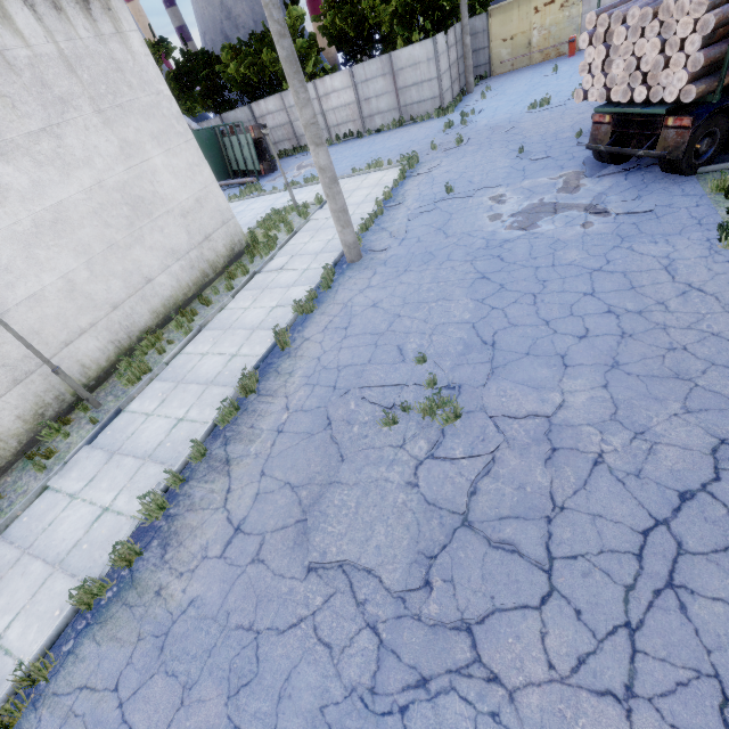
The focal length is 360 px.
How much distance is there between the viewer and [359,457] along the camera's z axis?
18.6 feet

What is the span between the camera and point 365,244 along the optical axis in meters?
11.6

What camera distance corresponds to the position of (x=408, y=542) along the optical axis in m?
4.52

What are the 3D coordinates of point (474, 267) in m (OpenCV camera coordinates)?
(2.65, -2.35, 8.78)

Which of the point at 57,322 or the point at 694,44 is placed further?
the point at 57,322

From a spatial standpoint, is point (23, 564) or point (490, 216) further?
point (490, 216)

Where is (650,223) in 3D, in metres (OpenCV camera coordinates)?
(6.30, -3.09, 8.02)

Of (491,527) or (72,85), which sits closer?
(491,527)

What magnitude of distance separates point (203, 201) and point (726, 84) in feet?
45.7

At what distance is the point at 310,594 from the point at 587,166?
12975 mm

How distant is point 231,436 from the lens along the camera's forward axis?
6871 millimetres

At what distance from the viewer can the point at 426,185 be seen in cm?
1408

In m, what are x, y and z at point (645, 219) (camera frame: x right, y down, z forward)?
(6.32, -3.27, 8.20)

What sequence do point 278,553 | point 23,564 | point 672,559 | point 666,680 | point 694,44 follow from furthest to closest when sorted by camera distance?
point 694,44 > point 23,564 > point 278,553 > point 672,559 > point 666,680

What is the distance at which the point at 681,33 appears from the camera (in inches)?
285

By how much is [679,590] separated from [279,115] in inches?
1276

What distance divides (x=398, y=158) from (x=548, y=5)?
18.5 metres

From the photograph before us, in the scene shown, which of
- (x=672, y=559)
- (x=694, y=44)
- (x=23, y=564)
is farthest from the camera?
(x=694, y=44)

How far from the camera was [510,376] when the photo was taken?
6.01 m

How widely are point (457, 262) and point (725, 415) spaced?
6.01 m

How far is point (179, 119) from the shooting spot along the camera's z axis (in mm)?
11570

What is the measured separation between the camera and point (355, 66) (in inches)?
920

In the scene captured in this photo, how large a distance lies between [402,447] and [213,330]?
706cm
